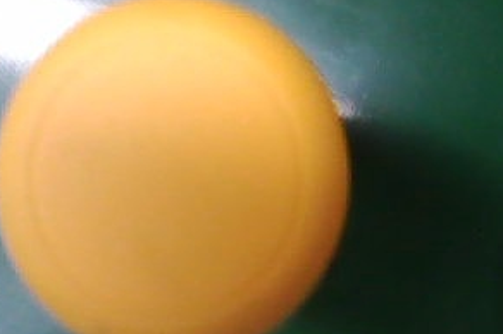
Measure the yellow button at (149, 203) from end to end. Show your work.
Physical size: about 4.0 cm
Opposite edges: (46, 306), (301, 52)
Size in the image = sqrt((301 - 46)^2 + (306 - 52)^2) = 360 px
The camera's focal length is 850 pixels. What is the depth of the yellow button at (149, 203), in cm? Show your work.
Distance = focal length * physical size / size in the image = 850 * 4.0 / 360 = 9.4 cm
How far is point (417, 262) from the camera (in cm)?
16.2
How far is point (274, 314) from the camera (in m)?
0.094
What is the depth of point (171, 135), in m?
0.093
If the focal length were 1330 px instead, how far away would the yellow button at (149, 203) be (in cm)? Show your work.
Distance = focal length * physical size / size in the image = 1330 * 4.0 / 360 = 14.8 cm
